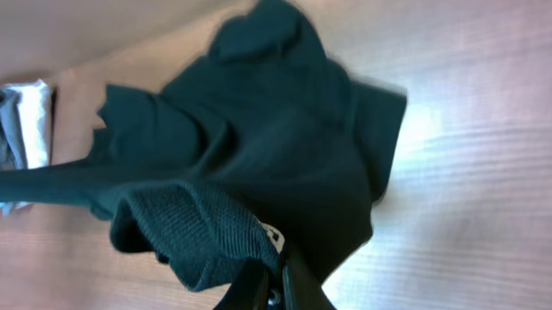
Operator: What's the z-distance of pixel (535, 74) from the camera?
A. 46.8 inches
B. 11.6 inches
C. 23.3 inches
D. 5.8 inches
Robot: B. 11.6 inches
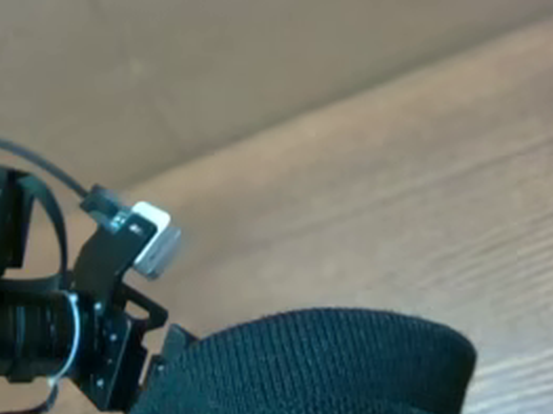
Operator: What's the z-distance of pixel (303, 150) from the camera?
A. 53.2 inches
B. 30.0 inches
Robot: B. 30.0 inches
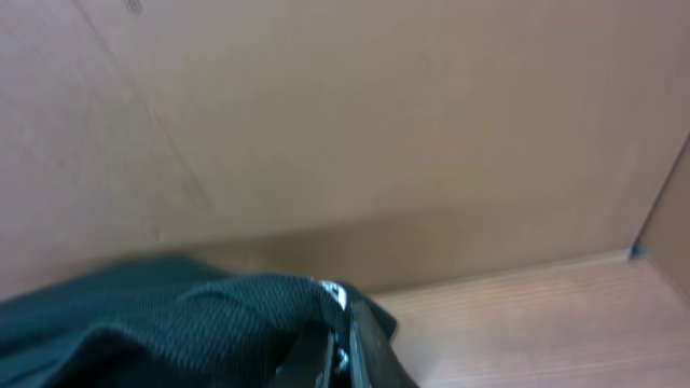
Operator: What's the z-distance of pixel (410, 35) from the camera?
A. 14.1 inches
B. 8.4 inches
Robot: A. 14.1 inches
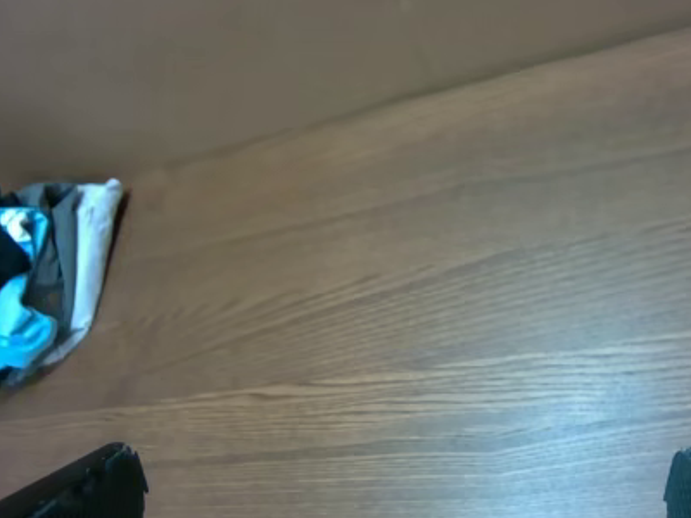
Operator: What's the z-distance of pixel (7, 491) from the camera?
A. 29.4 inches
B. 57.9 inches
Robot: A. 29.4 inches
